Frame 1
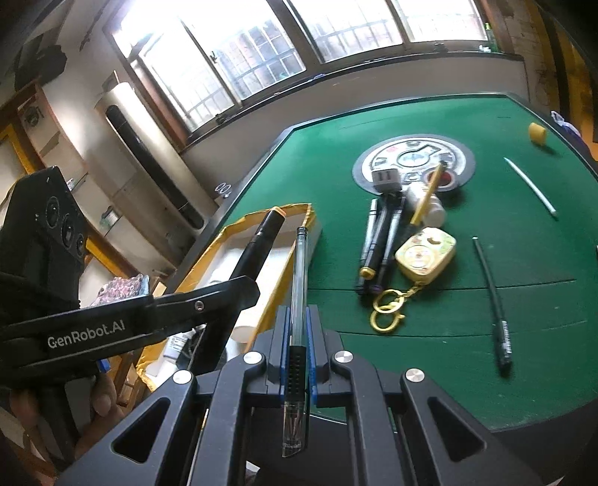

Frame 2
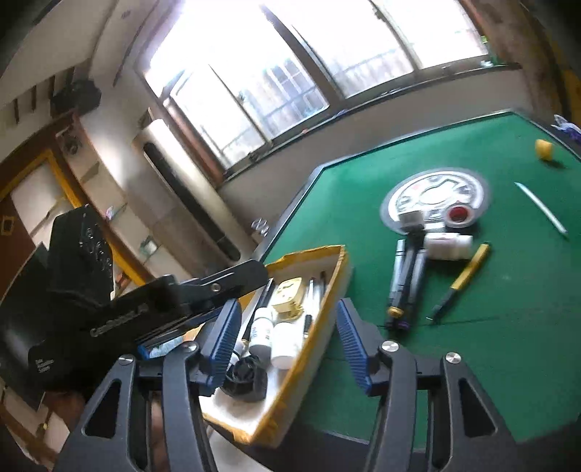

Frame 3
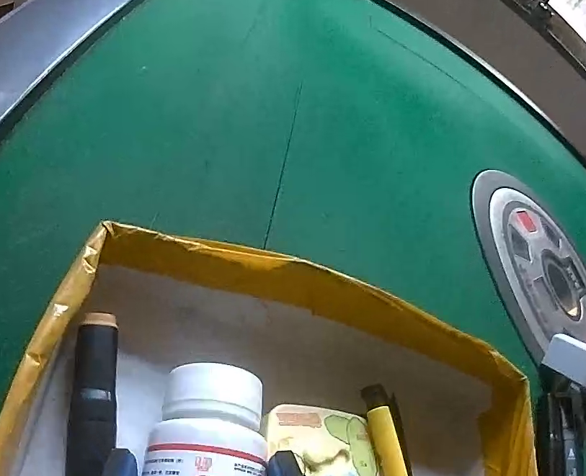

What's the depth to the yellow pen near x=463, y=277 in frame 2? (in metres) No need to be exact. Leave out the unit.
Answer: 0.2
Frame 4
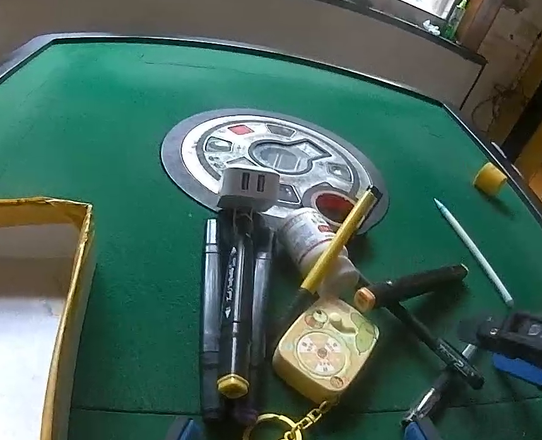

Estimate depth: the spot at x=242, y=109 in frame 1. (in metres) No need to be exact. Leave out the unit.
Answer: 1.5
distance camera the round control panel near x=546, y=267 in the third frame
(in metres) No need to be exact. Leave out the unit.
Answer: 0.3
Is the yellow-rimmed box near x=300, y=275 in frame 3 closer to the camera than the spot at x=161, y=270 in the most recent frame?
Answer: Yes.
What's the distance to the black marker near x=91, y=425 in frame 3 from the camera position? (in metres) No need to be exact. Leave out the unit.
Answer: 0.1
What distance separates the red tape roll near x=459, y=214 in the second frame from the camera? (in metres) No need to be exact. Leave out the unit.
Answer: 0.3
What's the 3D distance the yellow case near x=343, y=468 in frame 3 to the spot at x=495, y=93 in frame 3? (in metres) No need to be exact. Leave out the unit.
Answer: 0.6
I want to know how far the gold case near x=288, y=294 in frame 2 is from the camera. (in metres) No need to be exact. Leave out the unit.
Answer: 0.3
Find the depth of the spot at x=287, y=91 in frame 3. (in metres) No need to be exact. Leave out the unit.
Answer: 0.3
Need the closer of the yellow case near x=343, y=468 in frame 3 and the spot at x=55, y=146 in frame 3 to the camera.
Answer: yellow case near x=343, y=468 in frame 3
